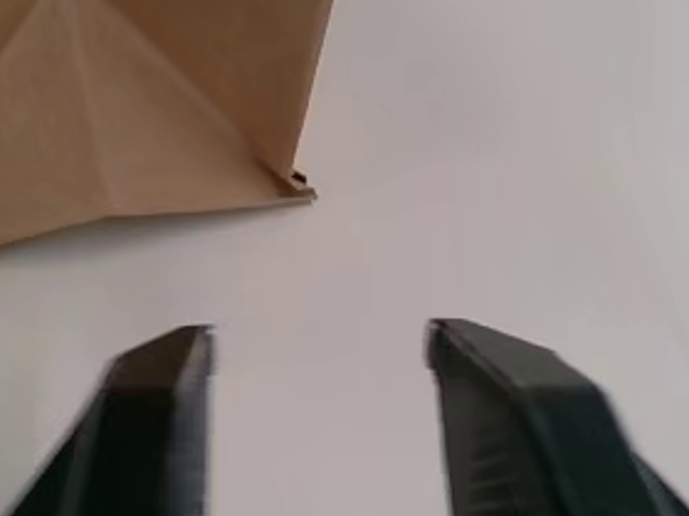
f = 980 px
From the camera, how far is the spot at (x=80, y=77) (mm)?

232 mm.

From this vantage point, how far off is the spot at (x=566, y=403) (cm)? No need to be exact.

8 cm.

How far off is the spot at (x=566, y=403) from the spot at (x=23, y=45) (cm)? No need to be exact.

18 cm.

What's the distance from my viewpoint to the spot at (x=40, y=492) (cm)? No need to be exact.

7 cm.

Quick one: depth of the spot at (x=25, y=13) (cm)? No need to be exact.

22 cm.

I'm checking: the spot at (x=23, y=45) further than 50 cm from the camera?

No.

